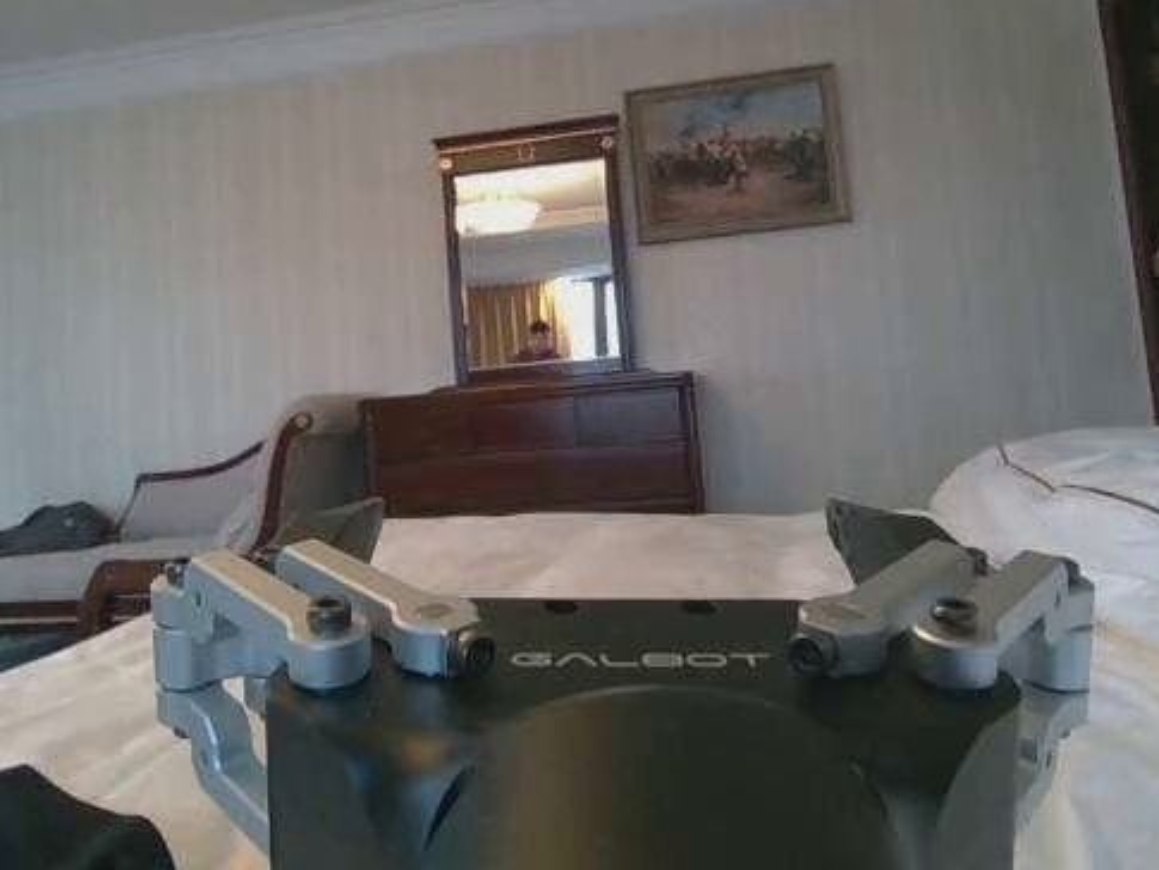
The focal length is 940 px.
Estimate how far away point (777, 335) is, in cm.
336.3
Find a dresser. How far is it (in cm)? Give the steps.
Location: (581, 440)
Opposite edges: (367, 446), (697, 440)
Span in pixels = √((697 − 367)² + (446 − 440)²) = 330 px
Actual span ≈ 110.0 cm
Depth = focal length × actual span / span in pixels = 940 × 110.0 / 330 = 313.3 cm
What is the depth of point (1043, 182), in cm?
323.1
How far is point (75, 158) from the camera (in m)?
3.940
